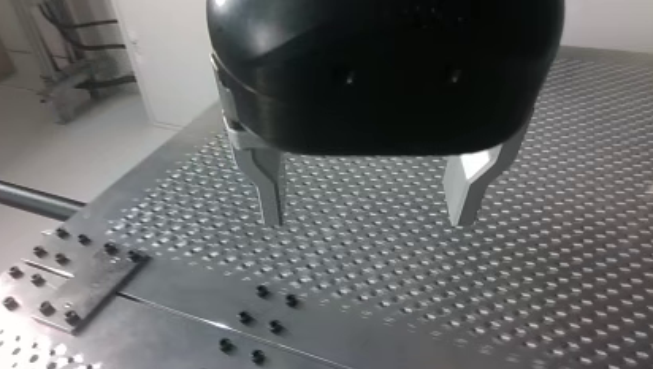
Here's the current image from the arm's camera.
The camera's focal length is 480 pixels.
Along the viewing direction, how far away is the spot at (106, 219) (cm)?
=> Around 53.7 centimetres
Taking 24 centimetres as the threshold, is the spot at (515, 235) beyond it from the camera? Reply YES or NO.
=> YES
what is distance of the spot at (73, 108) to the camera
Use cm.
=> Around 216.0 centimetres
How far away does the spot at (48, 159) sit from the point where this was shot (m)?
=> Around 1.920 metres
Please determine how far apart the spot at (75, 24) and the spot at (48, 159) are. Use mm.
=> Around 622 millimetres
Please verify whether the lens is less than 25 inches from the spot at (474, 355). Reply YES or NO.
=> YES
